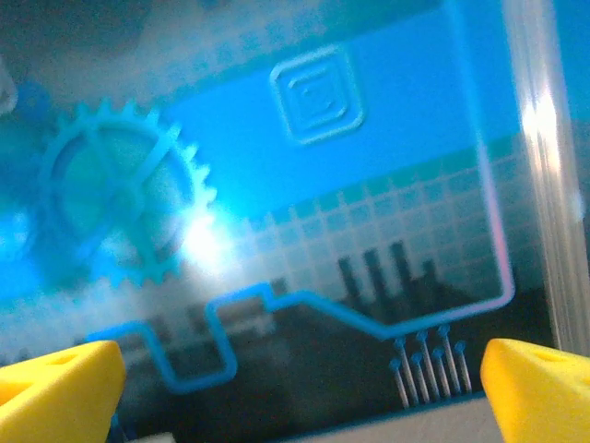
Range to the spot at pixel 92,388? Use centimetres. 8.2cm
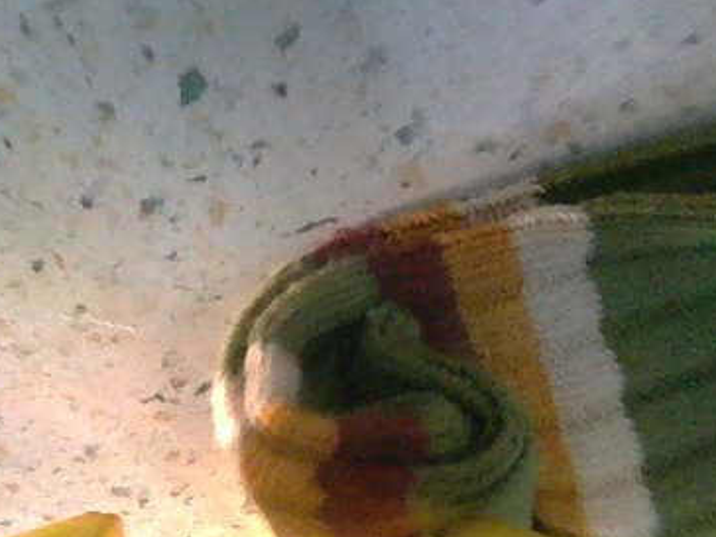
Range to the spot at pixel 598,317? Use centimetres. 10.5cm
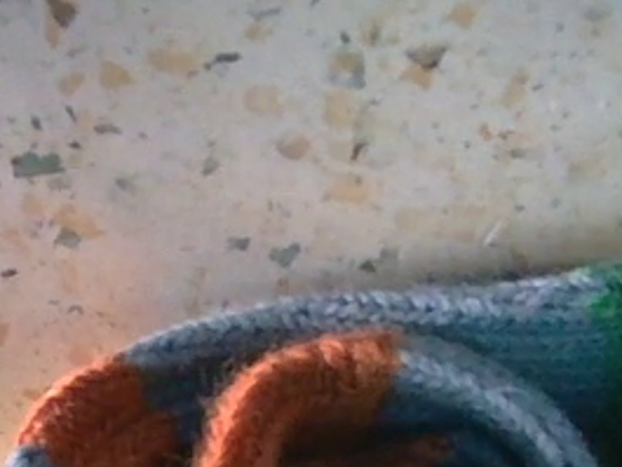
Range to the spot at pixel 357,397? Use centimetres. 7.2cm
